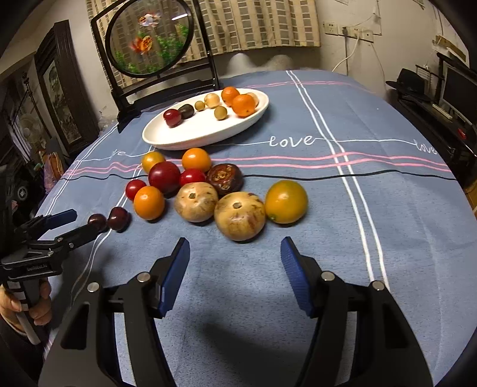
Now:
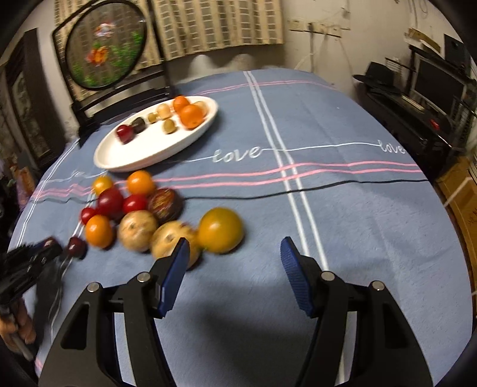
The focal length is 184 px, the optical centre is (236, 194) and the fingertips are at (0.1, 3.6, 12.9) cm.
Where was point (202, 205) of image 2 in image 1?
[263, 182]
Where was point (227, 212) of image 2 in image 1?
[294, 185]
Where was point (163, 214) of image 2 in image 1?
[224, 187]
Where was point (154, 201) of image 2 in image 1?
[215, 174]
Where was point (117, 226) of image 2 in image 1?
[167, 199]
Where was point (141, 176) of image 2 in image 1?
[198, 152]
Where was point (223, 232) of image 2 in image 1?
[292, 202]
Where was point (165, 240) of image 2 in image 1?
[233, 207]
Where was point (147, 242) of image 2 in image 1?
[210, 210]
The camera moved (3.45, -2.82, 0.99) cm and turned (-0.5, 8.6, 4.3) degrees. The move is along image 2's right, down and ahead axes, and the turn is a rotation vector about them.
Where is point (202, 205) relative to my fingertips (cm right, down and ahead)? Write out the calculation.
In image 1: (263, 182)
Lens distortion: small
With the camera's turn undone = (263, 182) rotated by (0.5, -8.6, -4.3) degrees = (234, 180)
Disparity in x = 234 − 202 = 32 px
Pixels from centre = 234 − 236 = -2 px
Depth = (focal length × move right − pixels from centre × move ahead) / disparity = (184 × 3.45 − (-2) × 0.99) / 32 = (634.8 − (-1.98)) / 32 = 636.78 / 32 = 19.9 cm
Right of the camera = (x − centre x) × depth / focal length = (202 − 236) × 19.9 / 184 = -3.7 cm
Down from the camera = (y − centre y) × depth / focal length = (205 − 194) × 19.9 / 184 = 1.2 cm
From the fingertips = (right, down, depth) − fingertips = (-3.7, 1.2, 19.9) − (0.1, 3.6, 12.9) = (-3.8, -2.4, 7.0) cm
If I closed now, would that point be between the fingertips? no
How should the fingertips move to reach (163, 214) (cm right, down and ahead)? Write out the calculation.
In image 1: (224, 187)
Lens distortion: too large to triangulate
Estimated depth ≈ 18.3 cm
Right of the camera ≈ -7.7 cm
Down from the camera ≈ 2.2 cm
From the fingertips = (right, down, depth) − fingertips = (-7.7, 2.2, 18.3) − (0.1, 3.6, 12.9) = (-7.8, -1.4, 5.4) cm
If I closed now, would that point be between the fingertips? no
